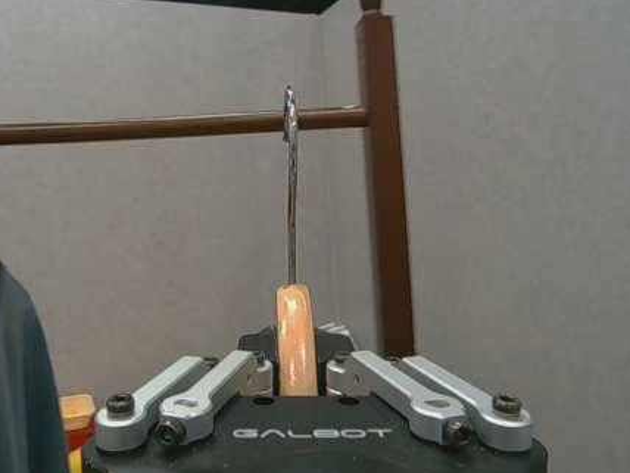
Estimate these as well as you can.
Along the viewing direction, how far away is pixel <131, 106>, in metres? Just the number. 1.401
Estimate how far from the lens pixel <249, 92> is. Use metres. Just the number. 1.479
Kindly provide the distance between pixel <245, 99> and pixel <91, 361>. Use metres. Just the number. 0.757
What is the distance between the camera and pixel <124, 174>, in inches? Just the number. 54.9
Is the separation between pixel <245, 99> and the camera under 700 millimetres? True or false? false
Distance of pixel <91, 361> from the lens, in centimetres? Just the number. 137.1
